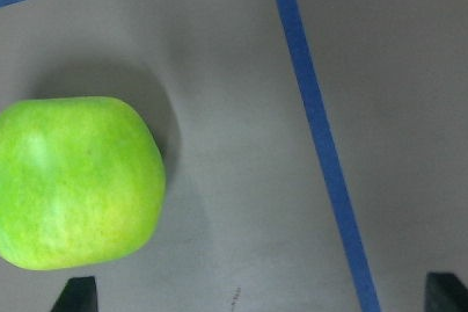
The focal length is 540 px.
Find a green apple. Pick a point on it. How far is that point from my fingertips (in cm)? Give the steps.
Where the fingertips would meet: pixel (257, 286), depth: about 16.0 cm
Green apple: pixel (70, 169), depth: about 20.8 cm
Ahead = object depth - fingertip depth = 20.8 - 16.0 = 4.8 cm
Right of the fingertips: about -6.9 cm
Down from the fingertips: about -2.8 cm
Distance = sqrt(ahead^2 + right^2 + down^2) = sqrt(4.8^2 + (-6.9)^2 + (-2.8)^2) = 8.9 cm
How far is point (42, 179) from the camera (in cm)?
20.7
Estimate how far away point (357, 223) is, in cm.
27.8
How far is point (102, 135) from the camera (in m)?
0.217
